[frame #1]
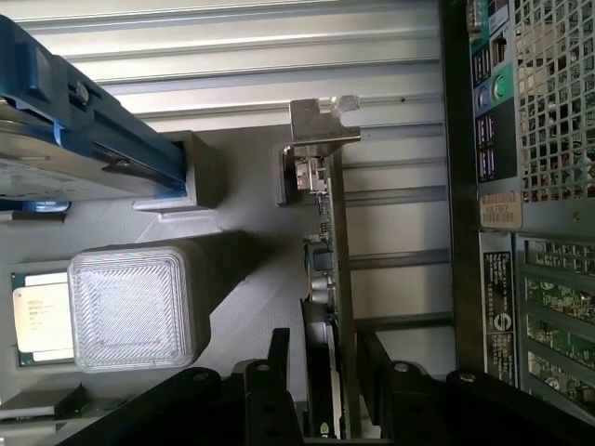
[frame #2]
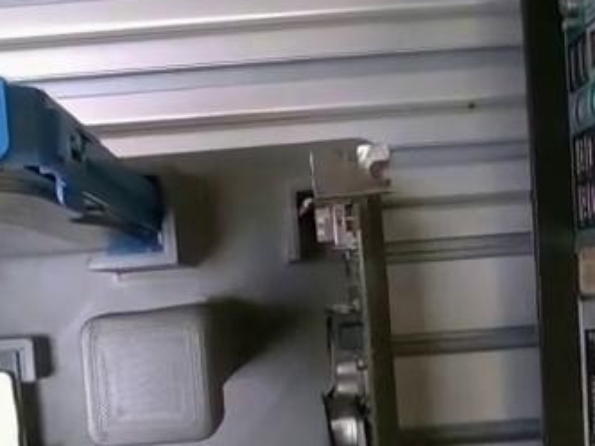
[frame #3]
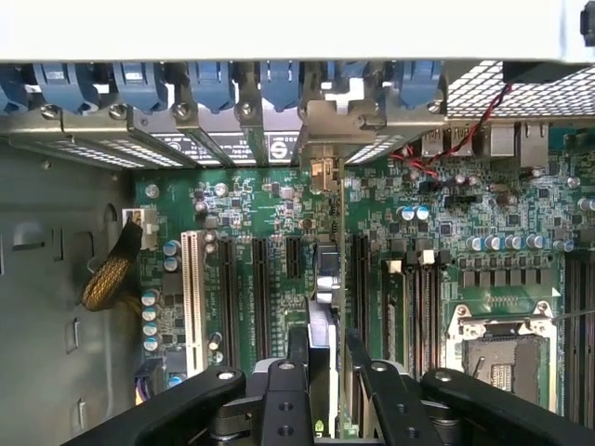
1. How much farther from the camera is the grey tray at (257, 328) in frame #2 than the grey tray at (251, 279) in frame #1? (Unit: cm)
6.8 cm
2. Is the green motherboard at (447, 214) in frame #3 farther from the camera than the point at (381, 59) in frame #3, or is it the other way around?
the green motherboard at (447, 214) in frame #3
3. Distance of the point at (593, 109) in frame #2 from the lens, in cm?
25.9 cm
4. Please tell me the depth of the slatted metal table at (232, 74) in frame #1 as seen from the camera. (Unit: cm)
22.7 cm
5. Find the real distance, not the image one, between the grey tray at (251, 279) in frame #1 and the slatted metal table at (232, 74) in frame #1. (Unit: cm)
12.8 cm
